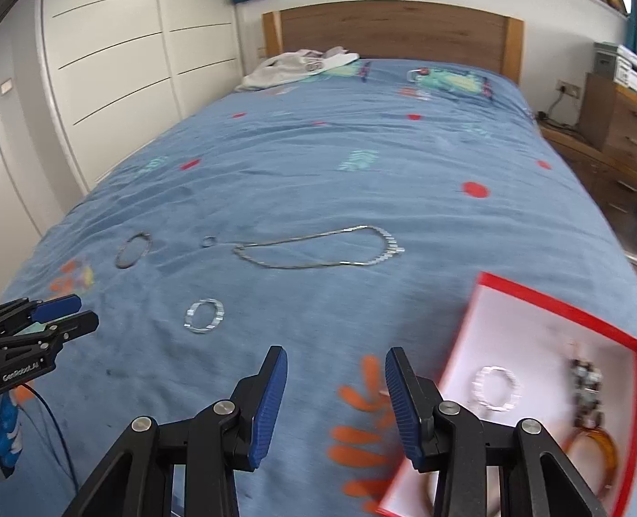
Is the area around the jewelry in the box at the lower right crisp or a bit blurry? A bit blurry
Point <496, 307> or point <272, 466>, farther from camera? Point <496, 307>
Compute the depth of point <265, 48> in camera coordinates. 153.2 centimeters
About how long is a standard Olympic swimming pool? A standard Olympic swimming pool is 50 metres long.
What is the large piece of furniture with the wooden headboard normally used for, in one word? Sleeping
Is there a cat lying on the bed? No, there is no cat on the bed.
